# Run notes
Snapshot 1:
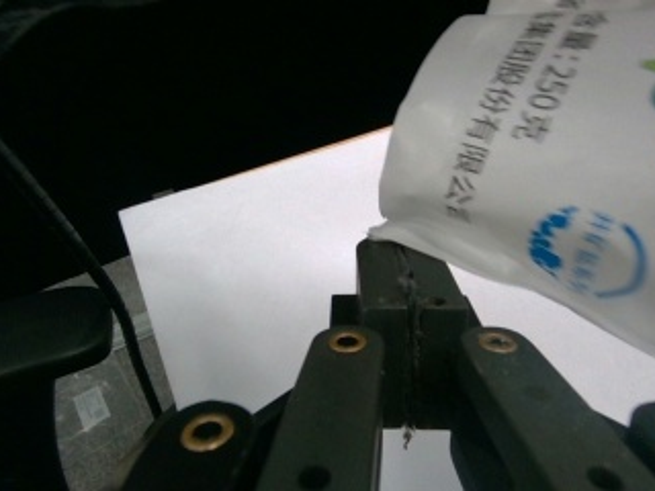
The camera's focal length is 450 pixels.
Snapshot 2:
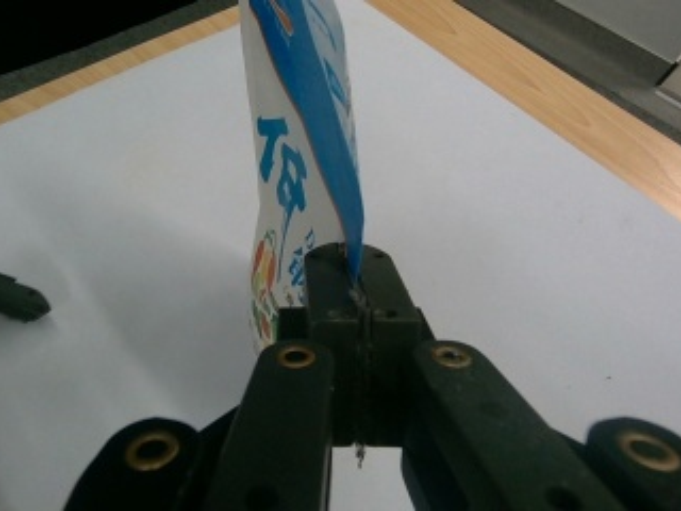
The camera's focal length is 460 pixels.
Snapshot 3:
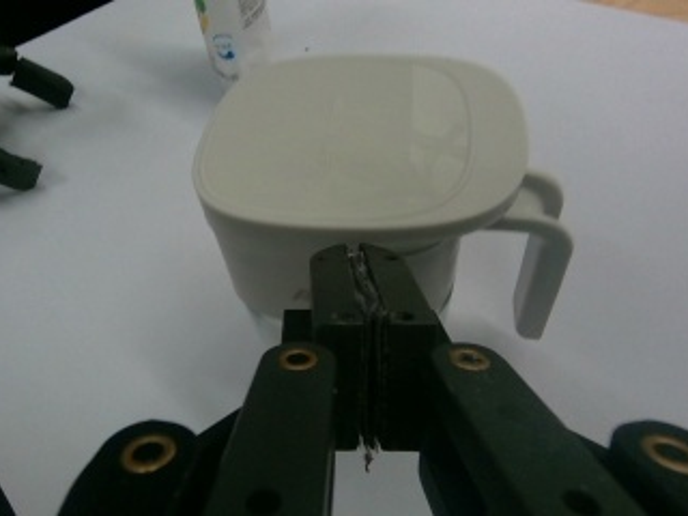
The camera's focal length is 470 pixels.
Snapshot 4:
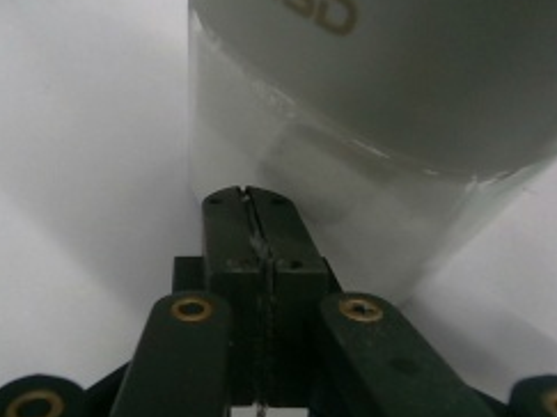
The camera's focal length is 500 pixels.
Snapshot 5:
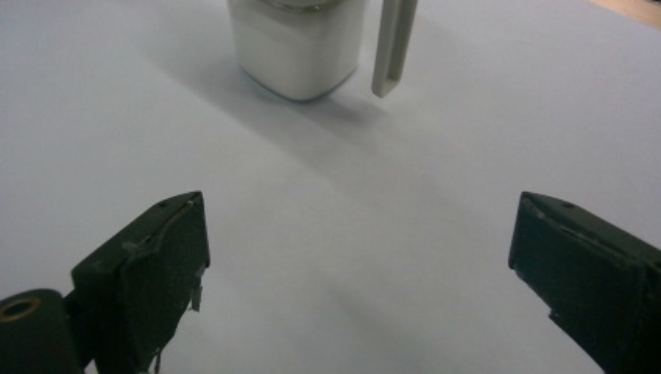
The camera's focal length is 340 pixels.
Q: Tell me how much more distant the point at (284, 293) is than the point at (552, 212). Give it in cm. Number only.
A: 8.3
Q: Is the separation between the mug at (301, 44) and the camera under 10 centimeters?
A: no
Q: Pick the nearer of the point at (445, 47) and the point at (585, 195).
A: point at (585, 195)
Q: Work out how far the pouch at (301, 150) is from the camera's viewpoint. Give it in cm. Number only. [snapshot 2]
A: 11.1
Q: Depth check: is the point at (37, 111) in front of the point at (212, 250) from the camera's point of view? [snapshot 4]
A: no
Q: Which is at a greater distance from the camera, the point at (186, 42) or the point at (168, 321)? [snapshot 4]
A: point at (186, 42)
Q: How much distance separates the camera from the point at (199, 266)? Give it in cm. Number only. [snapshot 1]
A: 31.9
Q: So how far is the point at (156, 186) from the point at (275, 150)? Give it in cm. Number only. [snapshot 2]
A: 18.0
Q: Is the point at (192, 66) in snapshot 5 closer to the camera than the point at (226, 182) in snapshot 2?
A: yes
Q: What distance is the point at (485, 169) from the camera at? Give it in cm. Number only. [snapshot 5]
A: 20.5
